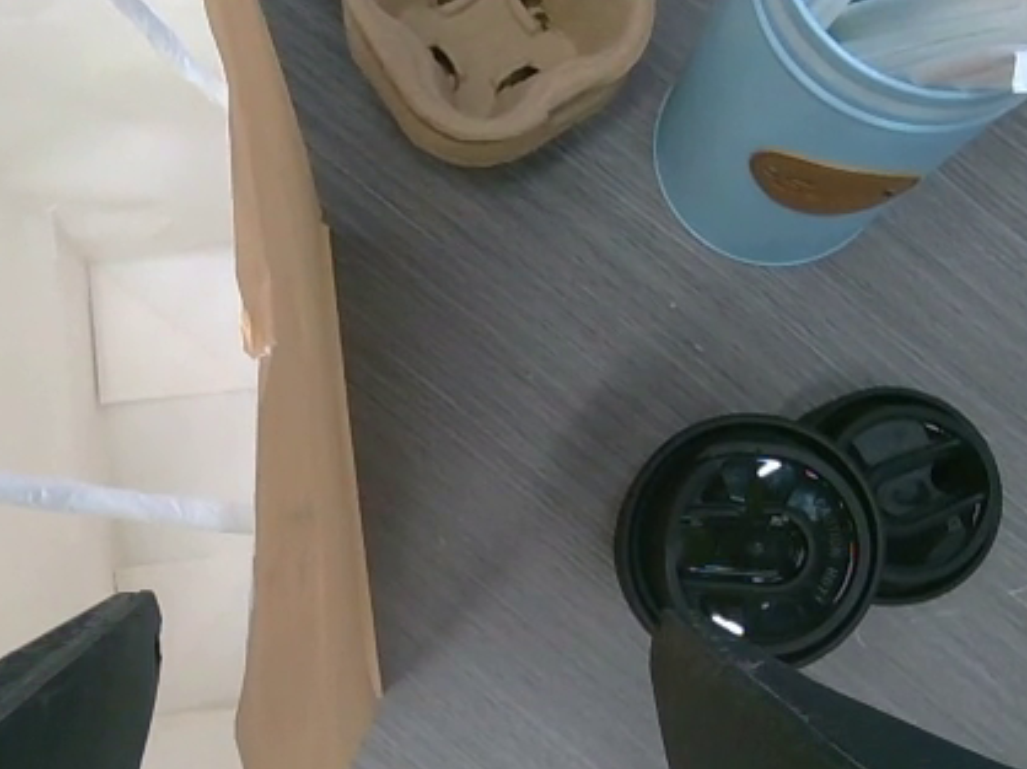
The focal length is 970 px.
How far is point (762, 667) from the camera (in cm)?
11.1
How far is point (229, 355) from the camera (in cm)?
42.7
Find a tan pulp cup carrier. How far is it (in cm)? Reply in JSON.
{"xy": [495, 33], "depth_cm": 40.0}
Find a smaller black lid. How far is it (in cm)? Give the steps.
Pixel: (932, 470)
Edge pixels: (876, 388), (958, 583)
Size in pixels = √((958 - 876)² + (583 - 388)²) = 212 px
Physical size ≈ 8.4 cm
Distance from the camera = focal length × physical size / size in pixels = 970 × 8.4 / 212 = 38.4 cm
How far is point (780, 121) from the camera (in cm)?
31.5
